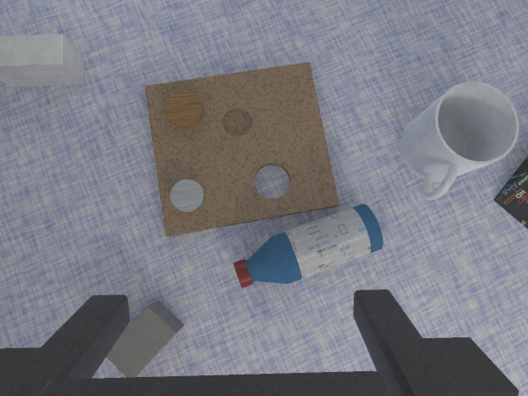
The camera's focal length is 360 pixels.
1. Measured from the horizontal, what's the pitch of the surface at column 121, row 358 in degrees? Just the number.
0
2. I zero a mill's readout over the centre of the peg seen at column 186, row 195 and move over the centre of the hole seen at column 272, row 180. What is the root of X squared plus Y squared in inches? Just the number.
4.0
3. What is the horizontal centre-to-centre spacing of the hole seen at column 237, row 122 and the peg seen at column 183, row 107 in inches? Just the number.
2.6
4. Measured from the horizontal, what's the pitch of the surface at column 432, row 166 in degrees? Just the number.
90
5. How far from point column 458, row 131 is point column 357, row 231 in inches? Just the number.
8.2
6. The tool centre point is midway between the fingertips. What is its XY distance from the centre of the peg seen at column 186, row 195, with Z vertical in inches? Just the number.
4.5
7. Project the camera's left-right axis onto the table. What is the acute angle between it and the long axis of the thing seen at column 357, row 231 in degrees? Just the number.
19
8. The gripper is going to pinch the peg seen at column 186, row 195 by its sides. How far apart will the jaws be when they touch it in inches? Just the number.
1.5
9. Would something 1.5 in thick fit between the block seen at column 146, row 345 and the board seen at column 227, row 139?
Yes.
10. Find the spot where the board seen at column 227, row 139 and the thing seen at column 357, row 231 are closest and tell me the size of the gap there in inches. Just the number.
0.5
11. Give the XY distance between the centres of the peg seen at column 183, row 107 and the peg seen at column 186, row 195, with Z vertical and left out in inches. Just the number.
4.2
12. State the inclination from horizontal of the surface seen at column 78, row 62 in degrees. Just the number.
90
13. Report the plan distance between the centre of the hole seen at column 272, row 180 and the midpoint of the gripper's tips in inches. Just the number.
4.2
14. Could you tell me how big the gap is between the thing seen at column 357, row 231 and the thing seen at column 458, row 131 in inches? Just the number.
2.7
